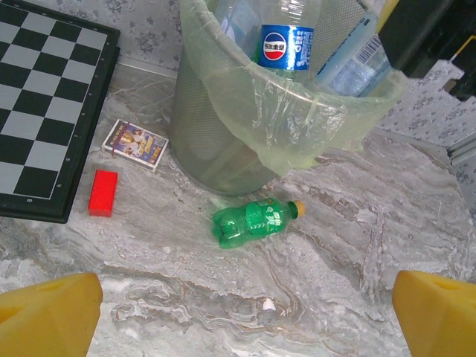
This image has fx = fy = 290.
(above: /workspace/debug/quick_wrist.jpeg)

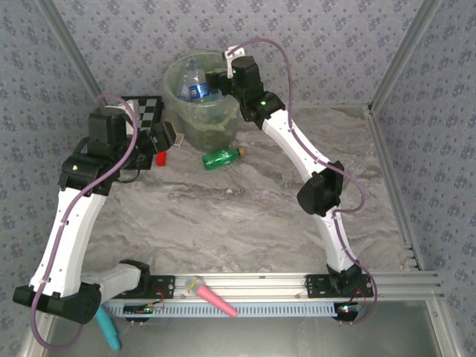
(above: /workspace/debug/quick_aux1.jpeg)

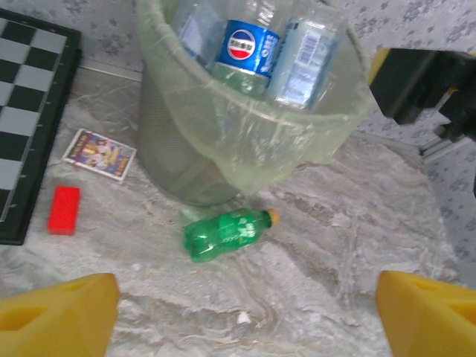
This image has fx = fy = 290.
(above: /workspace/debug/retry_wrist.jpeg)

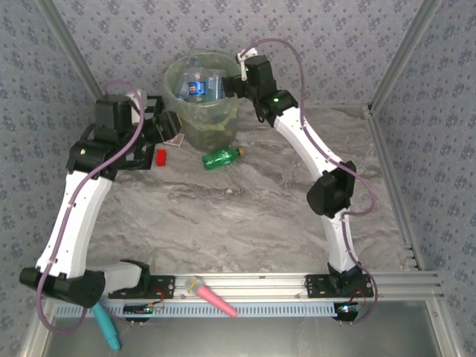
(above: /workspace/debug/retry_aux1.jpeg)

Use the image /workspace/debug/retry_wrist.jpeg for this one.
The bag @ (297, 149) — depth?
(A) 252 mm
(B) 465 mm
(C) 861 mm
A
